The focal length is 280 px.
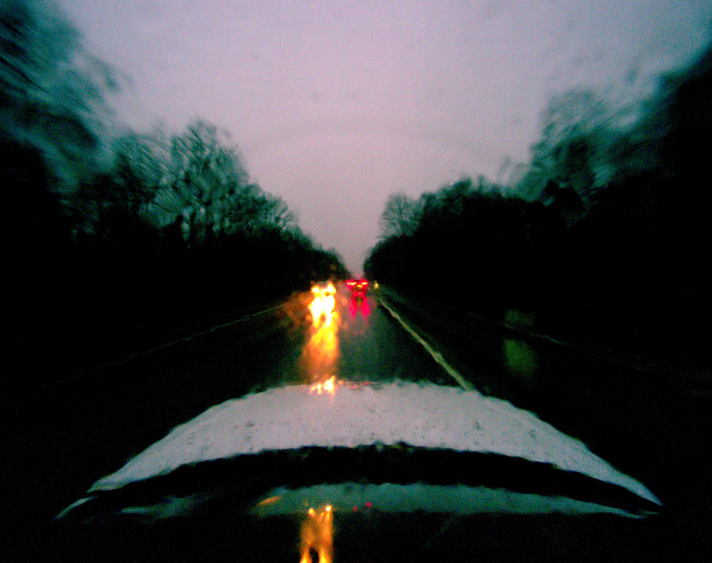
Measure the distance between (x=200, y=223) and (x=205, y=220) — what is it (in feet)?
1.55

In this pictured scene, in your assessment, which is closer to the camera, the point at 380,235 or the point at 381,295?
the point at 381,295

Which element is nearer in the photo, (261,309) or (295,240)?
(261,309)

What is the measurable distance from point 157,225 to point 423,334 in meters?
13.9

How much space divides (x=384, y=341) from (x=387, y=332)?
116 cm

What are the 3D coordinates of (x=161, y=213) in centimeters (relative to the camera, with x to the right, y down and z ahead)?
(-933, -322, 1325)

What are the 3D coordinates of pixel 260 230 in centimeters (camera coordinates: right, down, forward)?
(-875, -462, 2523)

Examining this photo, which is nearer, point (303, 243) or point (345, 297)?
point (345, 297)

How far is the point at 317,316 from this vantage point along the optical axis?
11603 millimetres

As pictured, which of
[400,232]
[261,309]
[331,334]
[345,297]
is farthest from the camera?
[400,232]

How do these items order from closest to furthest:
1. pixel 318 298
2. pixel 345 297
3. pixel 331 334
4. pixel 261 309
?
pixel 331 334 < pixel 261 309 < pixel 345 297 < pixel 318 298

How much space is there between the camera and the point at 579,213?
39.1ft

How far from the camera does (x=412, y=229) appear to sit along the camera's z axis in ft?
123

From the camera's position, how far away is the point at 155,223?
13.6 meters

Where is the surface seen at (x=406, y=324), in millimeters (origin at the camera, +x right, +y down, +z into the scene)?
(1646, 1381, 8953)

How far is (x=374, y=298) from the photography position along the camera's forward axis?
83.5 feet

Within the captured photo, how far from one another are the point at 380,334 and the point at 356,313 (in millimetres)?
18063

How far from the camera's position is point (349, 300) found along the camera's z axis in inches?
1007

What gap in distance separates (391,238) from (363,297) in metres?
25.3

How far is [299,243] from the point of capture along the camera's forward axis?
45.9m

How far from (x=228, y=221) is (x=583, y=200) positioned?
98.1 ft

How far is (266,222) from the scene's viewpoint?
28929mm

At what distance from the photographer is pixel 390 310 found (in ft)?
42.9
